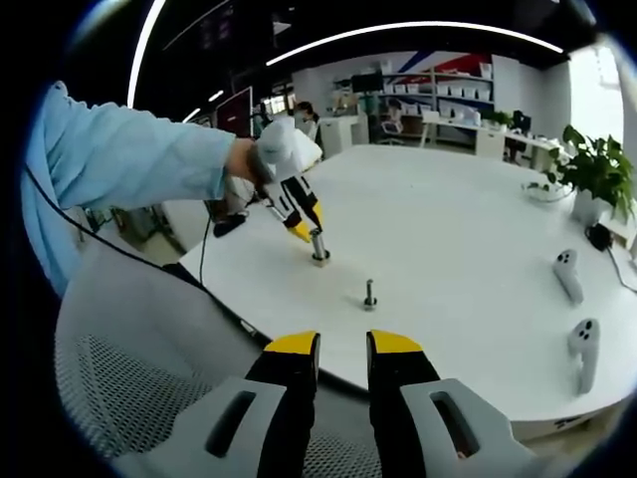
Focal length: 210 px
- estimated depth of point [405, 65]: 394.9 cm
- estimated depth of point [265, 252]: 47.3 cm
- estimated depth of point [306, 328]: 30.0 cm
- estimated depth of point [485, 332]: 23.1 cm
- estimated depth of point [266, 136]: 21.6 cm
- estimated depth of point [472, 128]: 220.2 cm
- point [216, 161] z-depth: 24.7 cm
